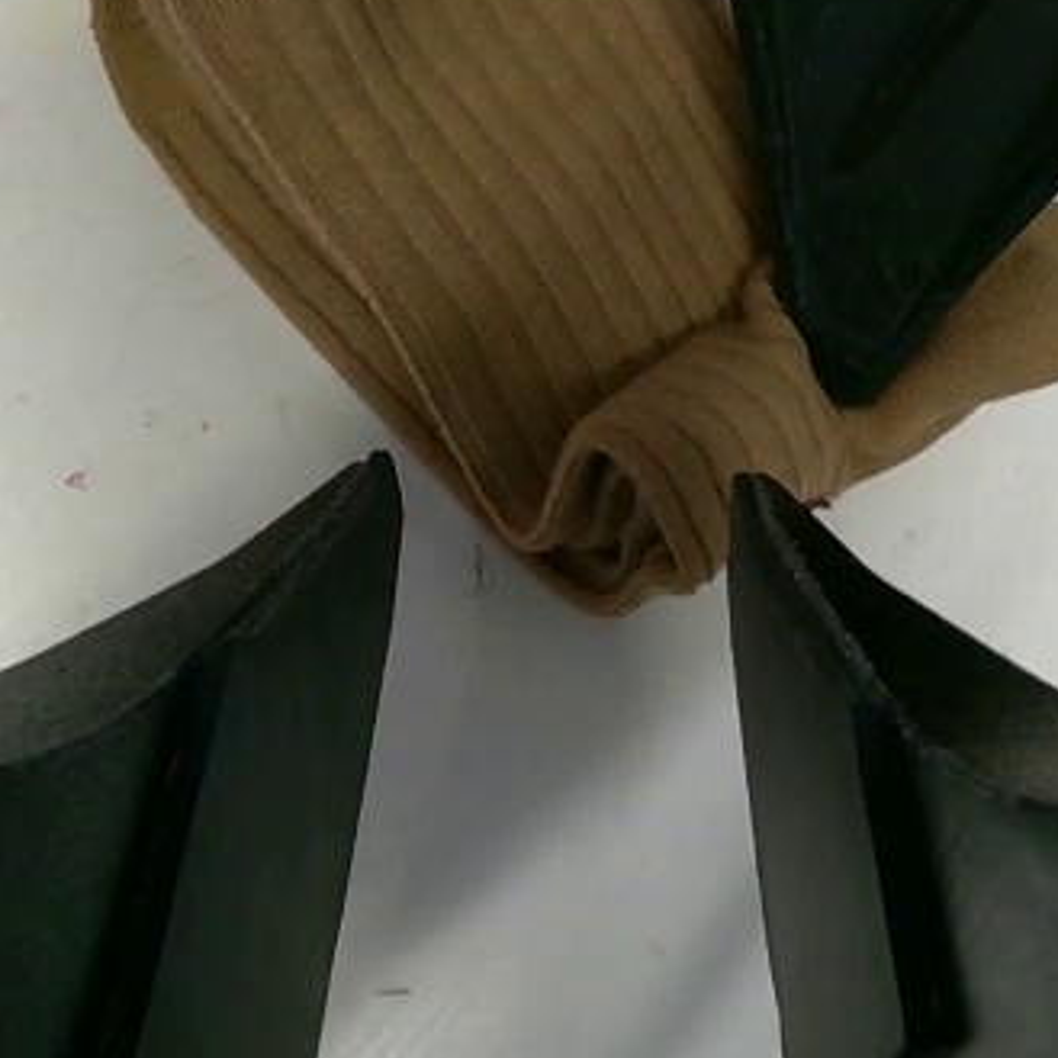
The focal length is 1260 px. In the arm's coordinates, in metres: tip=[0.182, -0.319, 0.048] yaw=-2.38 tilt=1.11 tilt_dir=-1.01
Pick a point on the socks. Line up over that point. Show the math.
Socks: pixel (438, 114)
Going straight down, the gripper lands at: (496, 506)
Gap right in the image ≈ -0.012 m
Gap up in the image ≈ 0.056 m
Image right, in the arm's axes = (cos(yaw), sin(yaw)) = (cos(-2.38), sin(-2.38)) = (-0.724, -0.690)
Image up, in the arm's axes = (-sin(yaw), cos(yaw)) = (0.690, -0.724)
Move = gap right · image right + gap up · image up = -0.012 · (-0.724, -0.690) + 0.056 · (0.690, -0.724) = (0.047, -0.032) m
New position = tip + move = (0.182, -0.319) + (0.047, -0.032) = (0.229, -0.351) m
Length of the move = √(0.047² + (-0.032)²) = 0.057 m
Lined up to begin with (within 0.02 m)? 0.057 ≥ 0.02, so no
